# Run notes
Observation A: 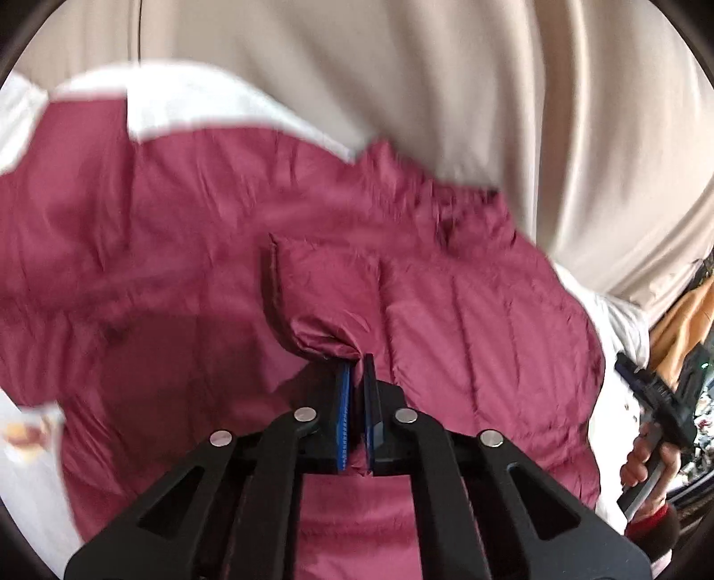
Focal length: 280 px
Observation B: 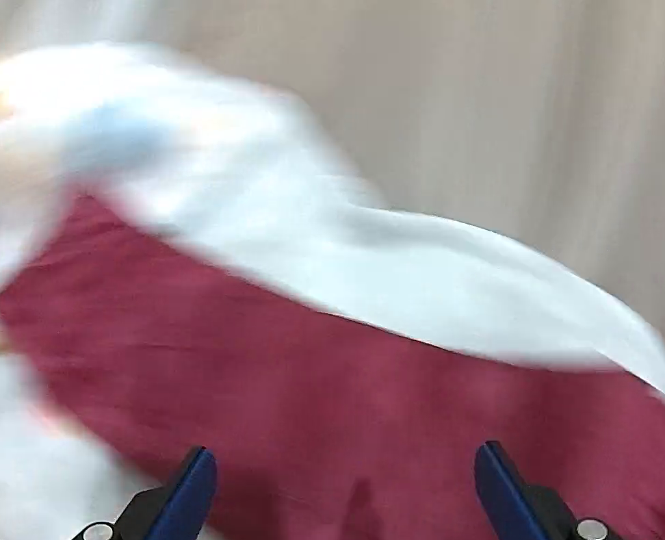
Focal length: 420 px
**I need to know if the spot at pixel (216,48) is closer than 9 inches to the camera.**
No

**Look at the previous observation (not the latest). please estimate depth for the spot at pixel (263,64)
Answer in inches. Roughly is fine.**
8 inches

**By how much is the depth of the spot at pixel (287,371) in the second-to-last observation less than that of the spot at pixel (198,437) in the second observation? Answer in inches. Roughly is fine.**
3 inches

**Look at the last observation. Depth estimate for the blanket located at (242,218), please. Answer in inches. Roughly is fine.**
11 inches

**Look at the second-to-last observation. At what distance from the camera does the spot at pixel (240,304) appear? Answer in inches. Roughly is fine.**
5 inches

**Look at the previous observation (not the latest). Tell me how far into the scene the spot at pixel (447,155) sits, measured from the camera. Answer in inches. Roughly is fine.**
11 inches

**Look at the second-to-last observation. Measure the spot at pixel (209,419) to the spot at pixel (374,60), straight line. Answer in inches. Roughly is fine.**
12 inches

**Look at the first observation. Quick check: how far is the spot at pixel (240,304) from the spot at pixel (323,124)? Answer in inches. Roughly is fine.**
9 inches

